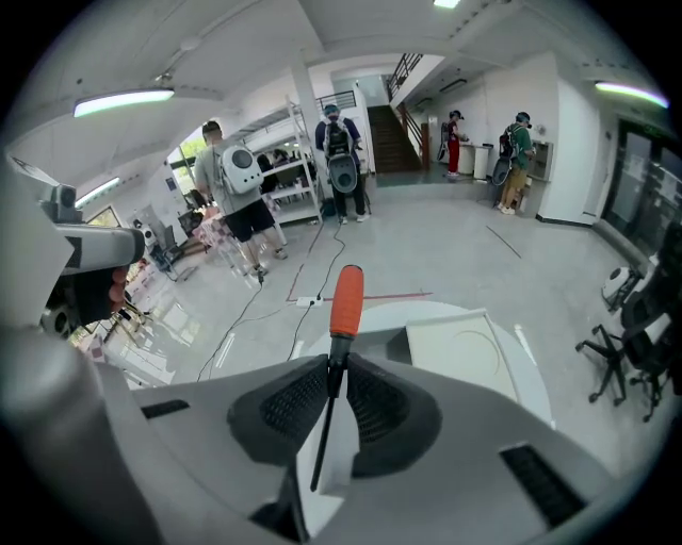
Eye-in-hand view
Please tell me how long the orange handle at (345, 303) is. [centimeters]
~5.3 cm

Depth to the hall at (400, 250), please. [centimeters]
~155.1 cm

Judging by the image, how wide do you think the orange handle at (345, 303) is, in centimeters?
~2.2 cm

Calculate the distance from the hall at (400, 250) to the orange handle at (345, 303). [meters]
~1.573 m

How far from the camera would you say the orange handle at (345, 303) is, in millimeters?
~117 mm

